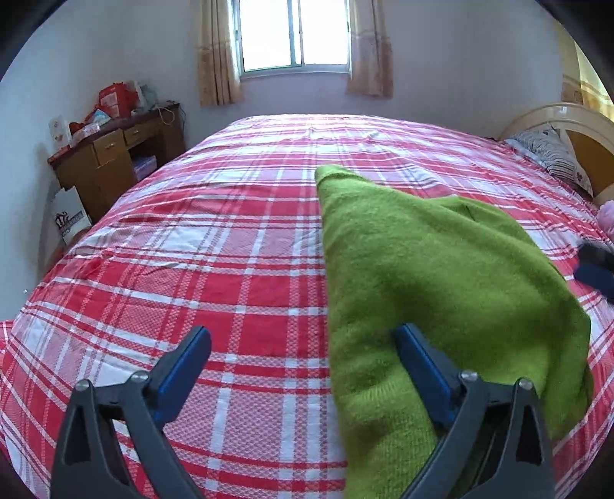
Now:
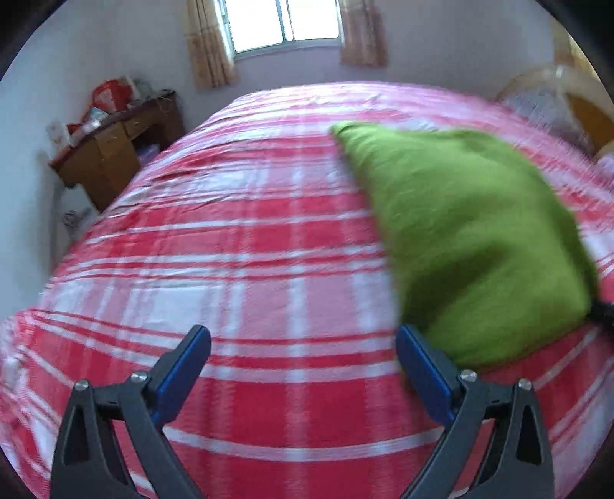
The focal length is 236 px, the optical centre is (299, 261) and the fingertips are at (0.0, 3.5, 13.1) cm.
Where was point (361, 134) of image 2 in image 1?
[342, 192]
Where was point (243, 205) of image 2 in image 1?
[192, 279]
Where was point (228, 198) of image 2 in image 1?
[180, 265]
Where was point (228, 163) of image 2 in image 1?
[193, 215]
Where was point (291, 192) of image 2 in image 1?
[248, 267]
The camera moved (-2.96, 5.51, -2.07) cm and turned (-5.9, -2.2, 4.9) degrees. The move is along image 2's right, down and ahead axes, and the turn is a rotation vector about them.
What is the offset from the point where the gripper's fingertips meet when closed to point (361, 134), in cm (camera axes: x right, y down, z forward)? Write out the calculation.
Match in image 1: (342, 192)
Lens distortion: too large to triangulate
Depth ≈ 20.9 cm
Right of the camera ≈ 6.3 cm
Down from the camera ≈ -12.8 cm
Offset = (right, down, depth) − fingertips = (6.3, -12.8, 20.9) − (0.0, 3.5, 13.1) = (6.3, -16.3, 7.8) cm
Between the fingers? no
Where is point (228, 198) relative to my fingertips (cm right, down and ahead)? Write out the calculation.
Match in image 1: (180, 265)
Lens distortion: too large to triangulate
Depth ≈ 22.0 cm
Right of the camera ≈ -7.1 cm
Down from the camera ≈ -6.2 cm
Offset = (right, down, depth) − fingertips = (-7.1, -6.2, 22.0) − (0.0, 3.5, 13.1) = (-7.1, -9.7, 8.9) cm
Between the fingers? no
